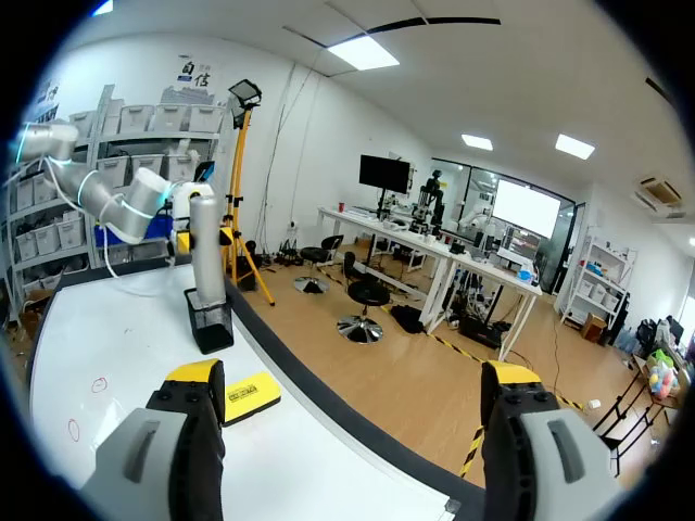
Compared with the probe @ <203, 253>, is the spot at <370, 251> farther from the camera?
Yes.

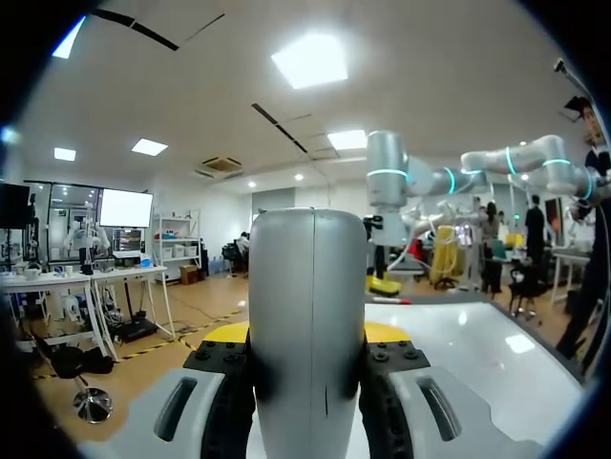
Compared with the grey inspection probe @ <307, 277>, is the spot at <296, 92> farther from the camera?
Yes.

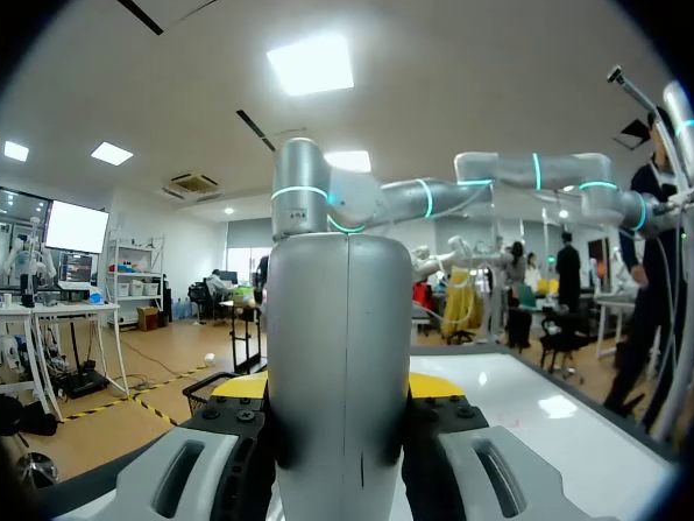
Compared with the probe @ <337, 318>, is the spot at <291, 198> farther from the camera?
Yes.

